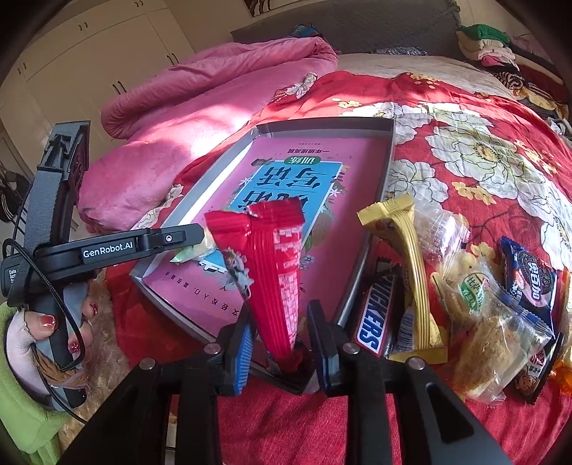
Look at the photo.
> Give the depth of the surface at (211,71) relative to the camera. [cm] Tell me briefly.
The camera is separated from the surface at (211,71) by 52.7 centimetres.
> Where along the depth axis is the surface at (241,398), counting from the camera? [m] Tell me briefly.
The surface at (241,398) is at a depth of 0.129 metres.
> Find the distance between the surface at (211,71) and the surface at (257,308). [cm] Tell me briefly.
The surface at (257,308) lies at a distance from the surface at (211,71) of about 80.4 centimetres.
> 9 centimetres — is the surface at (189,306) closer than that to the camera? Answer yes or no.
No
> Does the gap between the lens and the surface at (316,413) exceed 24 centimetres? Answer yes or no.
No
